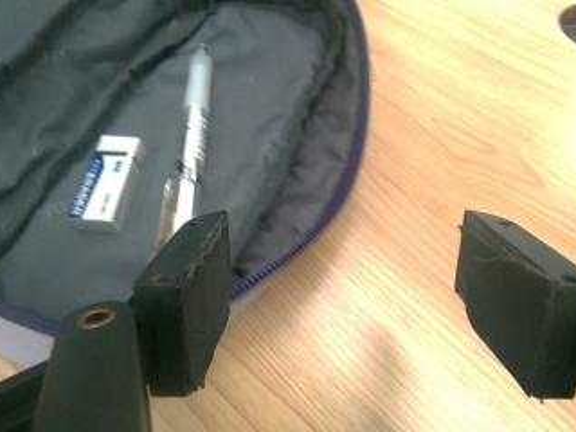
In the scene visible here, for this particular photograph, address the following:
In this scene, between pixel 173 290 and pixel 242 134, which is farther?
pixel 242 134

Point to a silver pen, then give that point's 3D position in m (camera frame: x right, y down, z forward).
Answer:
(189, 135), at (-0.044, -0.036, 0.179)

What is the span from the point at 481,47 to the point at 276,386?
0.22 m

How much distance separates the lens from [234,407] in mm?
138

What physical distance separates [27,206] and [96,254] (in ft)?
0.14

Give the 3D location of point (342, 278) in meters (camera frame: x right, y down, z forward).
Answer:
(0.023, 0.025, 0.159)

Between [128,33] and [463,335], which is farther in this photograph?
[128,33]

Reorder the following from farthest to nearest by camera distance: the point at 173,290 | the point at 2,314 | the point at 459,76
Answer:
1. the point at 459,76
2. the point at 2,314
3. the point at 173,290

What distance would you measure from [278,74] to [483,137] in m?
0.11

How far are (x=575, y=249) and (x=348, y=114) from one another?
0.11 m

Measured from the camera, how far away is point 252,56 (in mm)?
205

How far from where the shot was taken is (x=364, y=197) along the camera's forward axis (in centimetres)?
17.7

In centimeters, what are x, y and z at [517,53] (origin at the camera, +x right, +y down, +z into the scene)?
(13.4, -9.5, 22.0)

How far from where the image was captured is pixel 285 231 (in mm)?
144

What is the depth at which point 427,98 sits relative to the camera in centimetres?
20.5

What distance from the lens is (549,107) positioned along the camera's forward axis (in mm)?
199

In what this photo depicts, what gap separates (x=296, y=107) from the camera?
0.18m

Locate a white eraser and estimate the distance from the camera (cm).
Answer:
(108,180), 16.7 cm

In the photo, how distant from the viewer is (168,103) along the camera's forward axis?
0.20 meters
